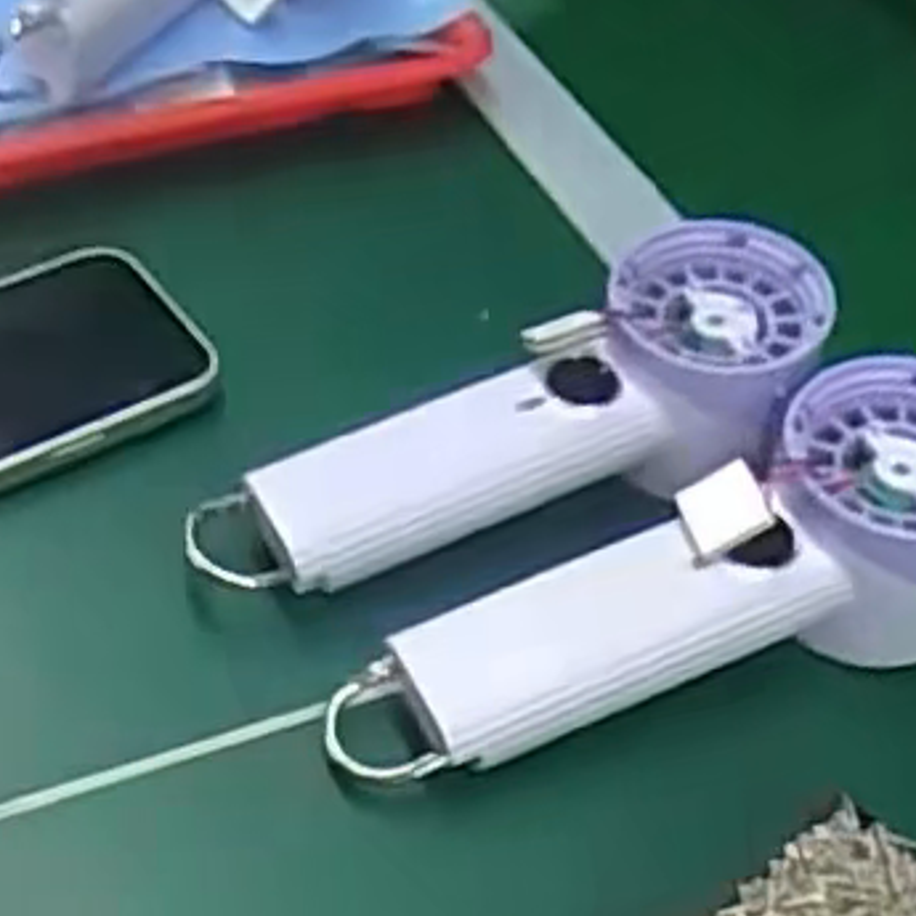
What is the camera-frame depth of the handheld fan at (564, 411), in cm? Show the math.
Edge pixels: (239, 590), (812, 253)
Real span across the line of sight ≈ 19.0 cm
Span in the image = √((812 − 239)² + (590 − 253)²) = 665 px
Focal length ≈ 1560 px
Depth = focal length × real span ÷ span in the image = 1560 × 19.0 ÷ 665 = 44.6 cm
